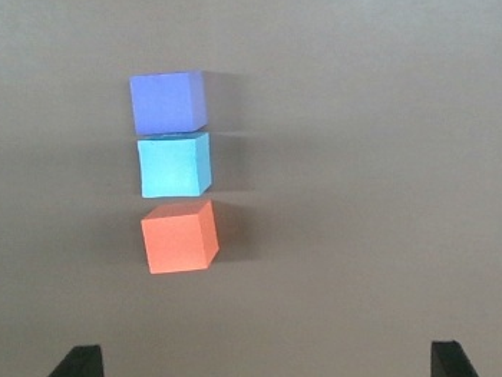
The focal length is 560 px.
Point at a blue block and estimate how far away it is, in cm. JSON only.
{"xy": [168, 101], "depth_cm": 55.8}
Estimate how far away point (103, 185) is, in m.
0.643
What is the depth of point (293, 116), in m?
0.614
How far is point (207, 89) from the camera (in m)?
0.613
